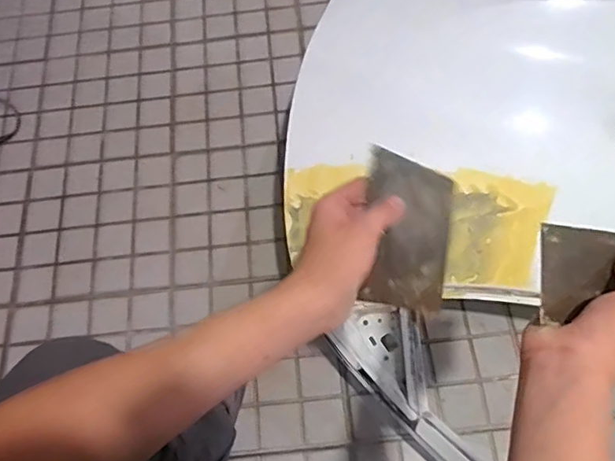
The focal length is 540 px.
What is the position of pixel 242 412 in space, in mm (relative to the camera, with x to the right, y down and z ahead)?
(-117, 325, 967)

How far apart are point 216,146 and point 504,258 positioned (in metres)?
0.675

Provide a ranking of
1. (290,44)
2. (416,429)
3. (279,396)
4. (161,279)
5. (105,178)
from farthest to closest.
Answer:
1. (290,44)
2. (105,178)
3. (161,279)
4. (279,396)
5. (416,429)

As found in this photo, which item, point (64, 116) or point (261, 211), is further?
point (64, 116)

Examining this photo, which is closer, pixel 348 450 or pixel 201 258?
pixel 348 450

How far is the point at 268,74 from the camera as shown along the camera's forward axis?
1.311 metres

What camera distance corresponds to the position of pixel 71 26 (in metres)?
1.436

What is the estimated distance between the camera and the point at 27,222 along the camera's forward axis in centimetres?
117.9

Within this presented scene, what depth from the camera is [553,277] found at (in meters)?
0.409

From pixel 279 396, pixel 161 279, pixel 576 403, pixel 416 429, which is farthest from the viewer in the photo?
pixel 161 279

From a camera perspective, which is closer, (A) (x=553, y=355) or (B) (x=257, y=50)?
(A) (x=553, y=355)

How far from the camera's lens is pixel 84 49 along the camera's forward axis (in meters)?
1.396

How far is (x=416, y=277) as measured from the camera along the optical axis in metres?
0.468

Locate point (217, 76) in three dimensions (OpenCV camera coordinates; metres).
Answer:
(-0.218, -0.374, 1.327)

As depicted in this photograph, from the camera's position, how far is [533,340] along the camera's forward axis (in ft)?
1.301

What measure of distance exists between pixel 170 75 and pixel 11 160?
0.417 m

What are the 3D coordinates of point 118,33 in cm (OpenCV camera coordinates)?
(-49.2, -51.3, 142.0)

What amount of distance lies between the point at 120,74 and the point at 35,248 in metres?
0.488

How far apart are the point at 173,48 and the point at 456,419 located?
1.077 m

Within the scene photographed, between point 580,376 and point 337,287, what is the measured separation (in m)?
0.175

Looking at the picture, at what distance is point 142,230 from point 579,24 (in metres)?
0.988

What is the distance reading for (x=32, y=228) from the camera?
1174 millimetres

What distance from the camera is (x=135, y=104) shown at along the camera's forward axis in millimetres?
1300
